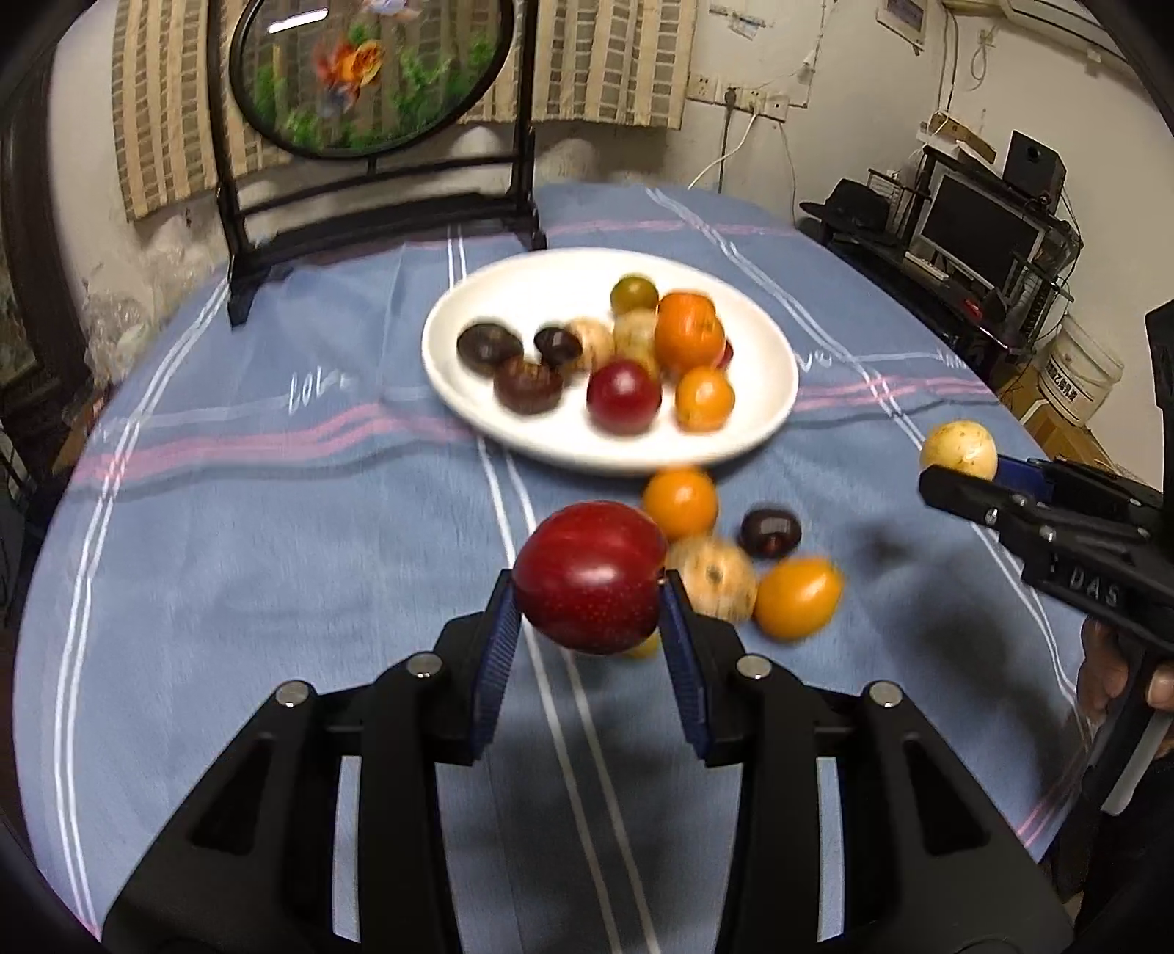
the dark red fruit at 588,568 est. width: 3.5 cm
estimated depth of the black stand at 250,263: 36.5 cm
